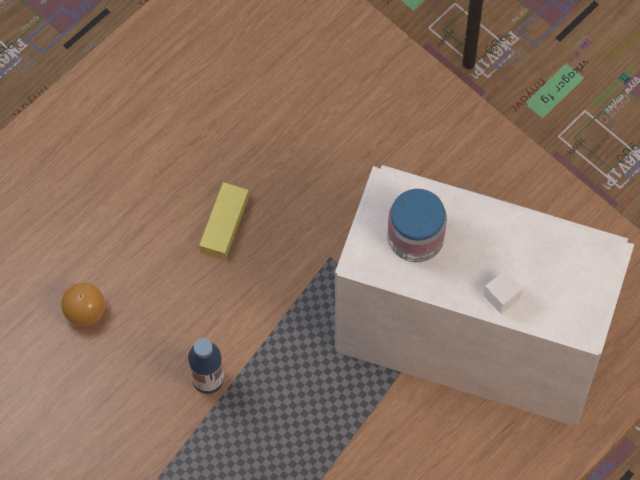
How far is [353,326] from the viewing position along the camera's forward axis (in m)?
3.54

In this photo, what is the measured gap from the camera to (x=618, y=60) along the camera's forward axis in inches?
183.59

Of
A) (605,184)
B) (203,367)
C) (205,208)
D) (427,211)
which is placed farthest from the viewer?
(605,184)

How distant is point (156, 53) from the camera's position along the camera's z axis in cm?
390.1

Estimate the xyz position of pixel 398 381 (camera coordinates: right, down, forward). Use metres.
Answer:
(0.132, 0.239, 3.651)

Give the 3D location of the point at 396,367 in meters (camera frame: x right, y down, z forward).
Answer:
(0.129, 0.215, 3.643)

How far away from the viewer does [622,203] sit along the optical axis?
4.53 meters

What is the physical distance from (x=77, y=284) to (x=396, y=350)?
1.820 feet

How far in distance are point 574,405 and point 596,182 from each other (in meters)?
1.10

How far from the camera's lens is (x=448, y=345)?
347.1cm

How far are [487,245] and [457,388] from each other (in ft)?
1.17

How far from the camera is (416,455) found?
11.807 feet

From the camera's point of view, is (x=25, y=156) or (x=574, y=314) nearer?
(x=574, y=314)

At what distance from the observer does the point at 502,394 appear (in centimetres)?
359.3

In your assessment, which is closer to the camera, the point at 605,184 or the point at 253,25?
the point at 253,25

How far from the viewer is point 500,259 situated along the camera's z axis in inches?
132.49

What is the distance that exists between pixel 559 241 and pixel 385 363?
0.43 metres
